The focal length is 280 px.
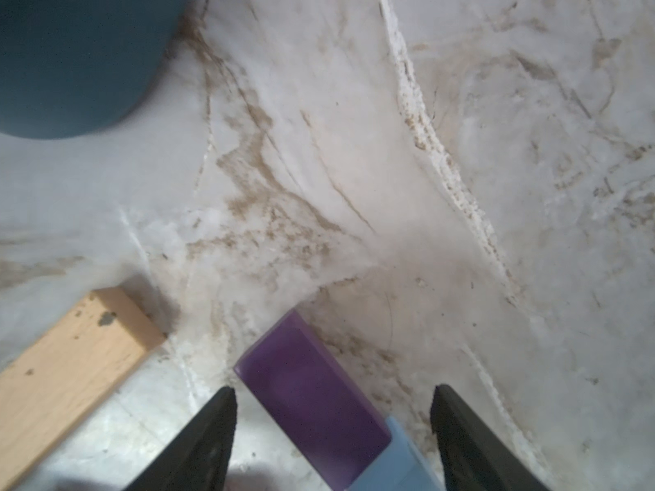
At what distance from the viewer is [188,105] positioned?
122 mm

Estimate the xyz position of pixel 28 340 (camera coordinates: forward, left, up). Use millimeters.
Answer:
(112, 117, -35)

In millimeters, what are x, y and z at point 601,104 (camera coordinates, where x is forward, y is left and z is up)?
(138, -143, 68)

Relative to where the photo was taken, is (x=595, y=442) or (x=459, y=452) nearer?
(x=459, y=452)

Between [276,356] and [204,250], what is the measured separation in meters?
0.05

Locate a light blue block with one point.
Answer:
(399,461)

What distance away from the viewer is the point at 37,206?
0.12 meters

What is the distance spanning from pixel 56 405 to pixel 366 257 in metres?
0.12

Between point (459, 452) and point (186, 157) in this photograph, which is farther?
point (186, 157)

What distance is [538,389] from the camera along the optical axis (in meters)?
0.13

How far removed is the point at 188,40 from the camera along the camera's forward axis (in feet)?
0.41

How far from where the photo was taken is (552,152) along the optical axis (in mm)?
135

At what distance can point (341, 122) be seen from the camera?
0.417 feet

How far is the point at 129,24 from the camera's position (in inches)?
3.91

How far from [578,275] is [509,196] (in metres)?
0.05

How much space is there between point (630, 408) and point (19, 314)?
0.27 m

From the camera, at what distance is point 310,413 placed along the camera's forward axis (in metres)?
0.11
